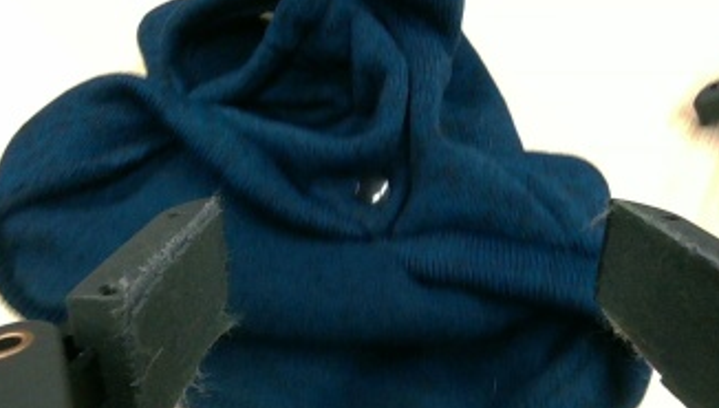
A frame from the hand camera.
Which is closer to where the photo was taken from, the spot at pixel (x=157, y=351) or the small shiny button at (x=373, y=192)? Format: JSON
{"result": "spot at pixel (x=157, y=351)"}

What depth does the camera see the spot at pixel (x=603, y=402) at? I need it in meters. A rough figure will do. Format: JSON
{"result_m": 0.15}

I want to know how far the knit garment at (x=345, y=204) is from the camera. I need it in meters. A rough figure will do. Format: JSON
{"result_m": 0.16}

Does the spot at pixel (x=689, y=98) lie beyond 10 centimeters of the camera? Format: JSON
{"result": true}

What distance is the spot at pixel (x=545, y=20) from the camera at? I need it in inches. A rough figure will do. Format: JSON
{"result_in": 12}

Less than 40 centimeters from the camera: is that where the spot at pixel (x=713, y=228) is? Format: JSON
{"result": true}

